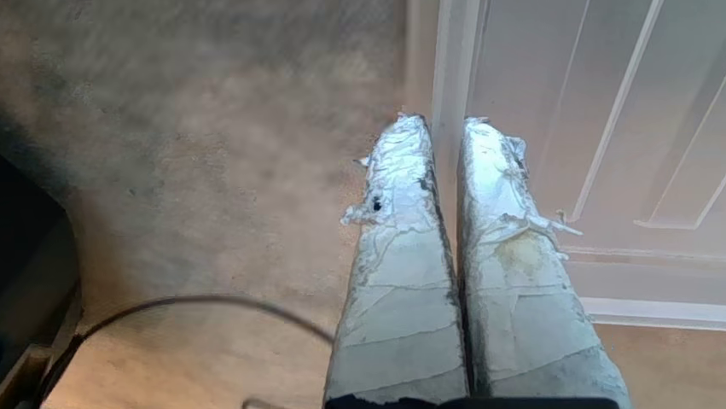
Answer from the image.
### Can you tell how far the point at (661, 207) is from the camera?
about 256 mm

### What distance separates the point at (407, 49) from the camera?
about 256 mm

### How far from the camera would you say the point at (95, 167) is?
about 415 mm

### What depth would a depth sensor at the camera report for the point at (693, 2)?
about 187 mm

